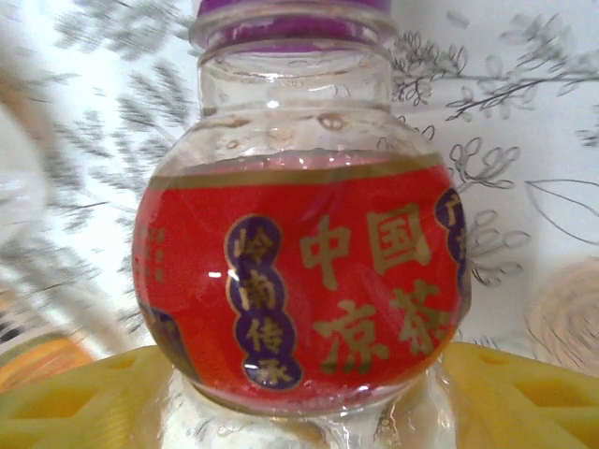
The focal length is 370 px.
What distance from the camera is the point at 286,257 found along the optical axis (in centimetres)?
6.1

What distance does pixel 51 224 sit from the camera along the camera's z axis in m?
0.149

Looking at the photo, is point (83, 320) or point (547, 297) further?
point (83, 320)

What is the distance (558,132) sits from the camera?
9.0cm

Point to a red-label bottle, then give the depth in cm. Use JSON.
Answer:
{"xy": [299, 271], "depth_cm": 6.2}

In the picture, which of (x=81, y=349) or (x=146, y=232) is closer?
(x=146, y=232)

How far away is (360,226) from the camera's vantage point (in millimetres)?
63

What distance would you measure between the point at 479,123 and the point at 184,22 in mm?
92

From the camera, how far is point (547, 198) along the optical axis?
0.307 ft

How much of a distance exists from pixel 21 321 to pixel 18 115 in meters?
0.080

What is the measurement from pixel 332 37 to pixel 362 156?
2.8cm

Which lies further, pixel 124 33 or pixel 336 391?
pixel 124 33

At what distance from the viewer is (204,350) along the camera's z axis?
0.066 meters

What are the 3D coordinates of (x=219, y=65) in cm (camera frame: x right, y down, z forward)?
(-1.8, -3.5, 7.9)

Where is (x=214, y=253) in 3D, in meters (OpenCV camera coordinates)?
(-0.015, 0.005, 0.063)

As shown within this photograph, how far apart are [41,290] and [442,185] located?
171mm

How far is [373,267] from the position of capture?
0.063 m

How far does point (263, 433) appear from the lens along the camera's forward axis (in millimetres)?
138
